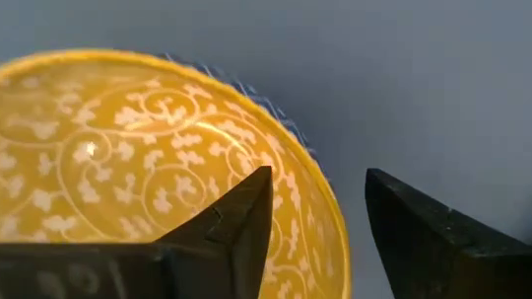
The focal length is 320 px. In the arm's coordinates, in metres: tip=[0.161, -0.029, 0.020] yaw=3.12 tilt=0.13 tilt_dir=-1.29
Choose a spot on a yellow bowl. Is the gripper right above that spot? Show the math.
Yellow bowl: pixel (116, 139)
Going straight down, the gripper lands at: (320, 179)
Error right in the image ≈ -0.076 m
Error up in the image ≈ 0.010 m
Image right, in the arm's axes = (cos(yaw), sin(yaw)) = (cos(3.12), sin(3.12)) = (-1.000, 0.022)
Image up, in the arm's axes = (-sin(yaw), cos(yaw)) = (-0.022, -1.000)
Move = error right · image right + error up · image up = -0.076 · (-1.000, 0.022) + 0.010 · (-0.022, -1.000) = (0.076, -0.012) m
New position = tip + move = (0.161, -0.029) + (0.076, -0.012) = (0.237, -0.041) m
Distance to move = √(0.076² + (-0.012)²) = 0.077 m
Lined up (within 0.02 m)? 0.077 ≥ 0.02, so no
